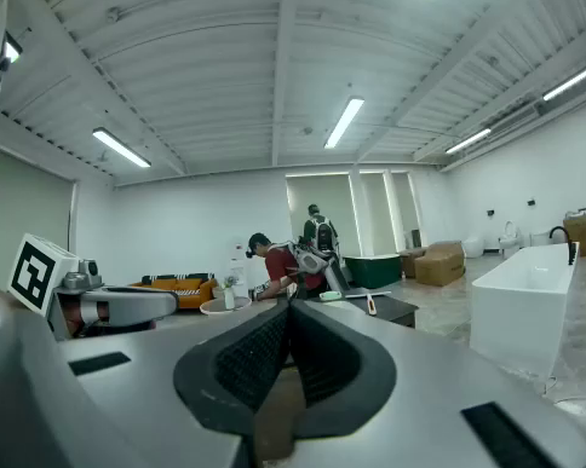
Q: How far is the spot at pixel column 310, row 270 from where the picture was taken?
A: Looks like 5.0 ft.
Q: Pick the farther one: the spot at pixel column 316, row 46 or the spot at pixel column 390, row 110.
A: The spot at pixel column 390, row 110, by depth.
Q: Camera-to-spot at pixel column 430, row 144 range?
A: Roughly 11.3 ft from the viewpoint.
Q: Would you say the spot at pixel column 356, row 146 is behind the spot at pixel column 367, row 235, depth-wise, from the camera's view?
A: No
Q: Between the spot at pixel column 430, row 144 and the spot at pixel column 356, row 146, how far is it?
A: It's about 6.3 ft.
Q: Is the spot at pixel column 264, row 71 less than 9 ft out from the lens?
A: Yes
